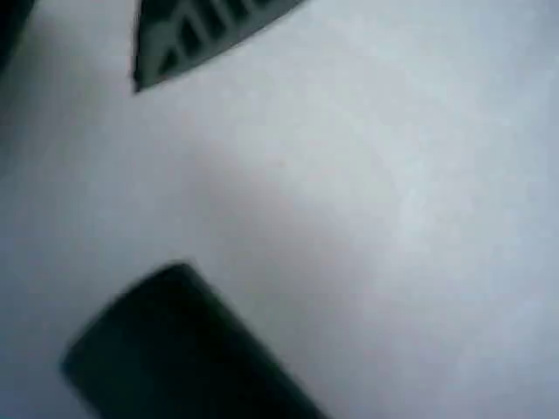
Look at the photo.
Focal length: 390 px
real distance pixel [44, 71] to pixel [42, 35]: 1.1 centimeters.
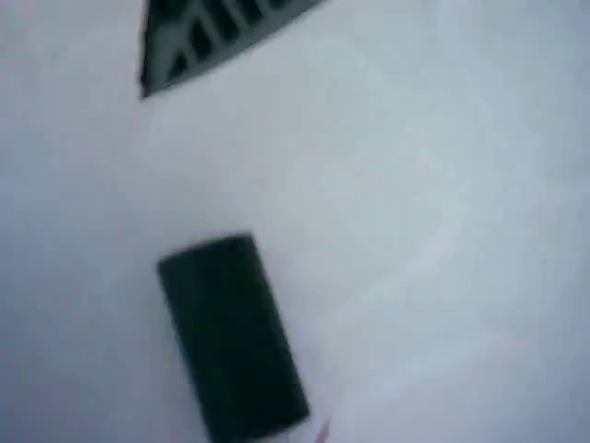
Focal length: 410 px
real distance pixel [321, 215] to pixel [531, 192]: 9.8 centimeters.
